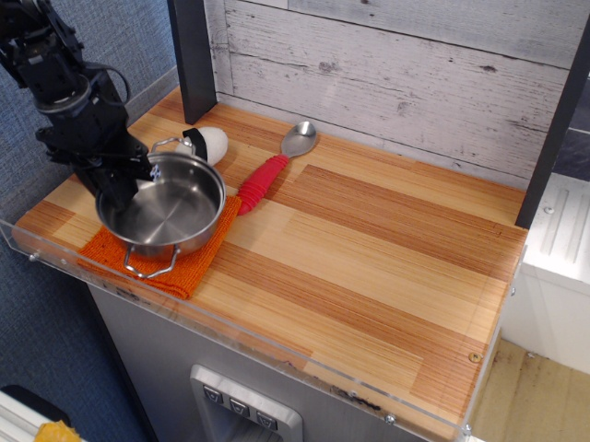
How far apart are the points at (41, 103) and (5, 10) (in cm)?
8.5
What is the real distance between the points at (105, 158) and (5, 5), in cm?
14.1
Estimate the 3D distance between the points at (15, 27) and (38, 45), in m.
0.037
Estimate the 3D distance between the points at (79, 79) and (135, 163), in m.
0.070
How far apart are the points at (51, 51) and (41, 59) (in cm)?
0.8
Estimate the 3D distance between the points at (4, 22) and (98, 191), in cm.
16.1
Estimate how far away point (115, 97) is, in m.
0.420
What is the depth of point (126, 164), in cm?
42.4
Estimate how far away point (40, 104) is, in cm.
38.0
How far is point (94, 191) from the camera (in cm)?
45.0
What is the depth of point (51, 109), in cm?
37.5
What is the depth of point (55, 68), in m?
0.364
